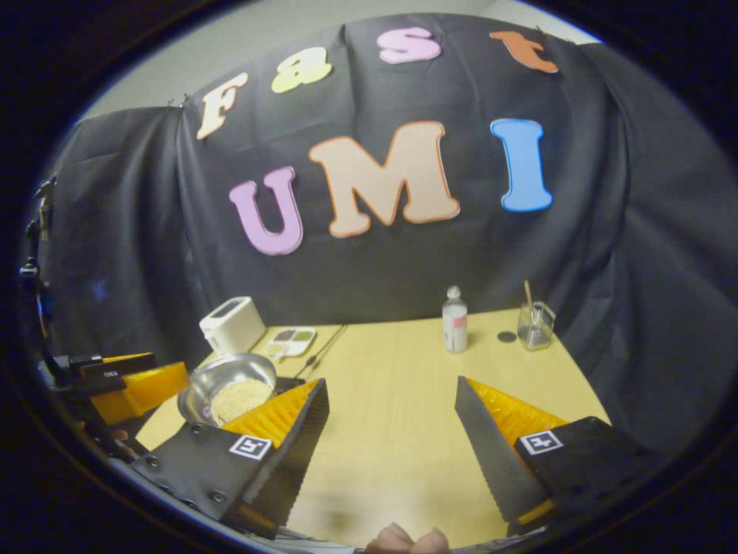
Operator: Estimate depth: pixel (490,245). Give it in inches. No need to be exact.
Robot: 24 in
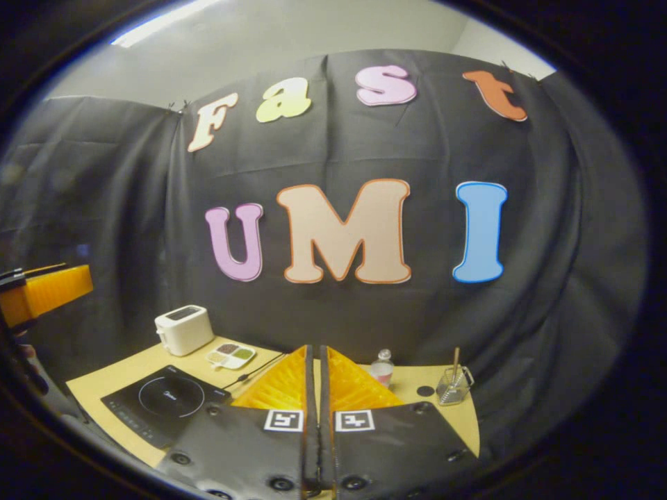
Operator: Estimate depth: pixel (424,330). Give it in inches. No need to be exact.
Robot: 22 in
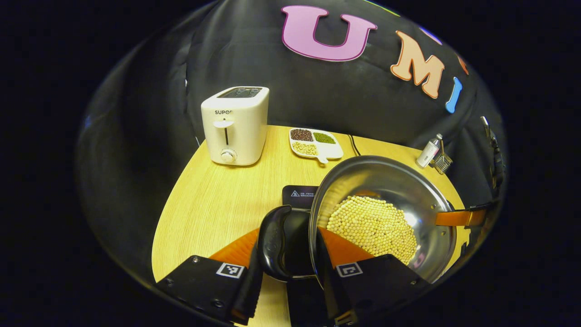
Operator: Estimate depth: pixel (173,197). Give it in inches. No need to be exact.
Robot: 9 in
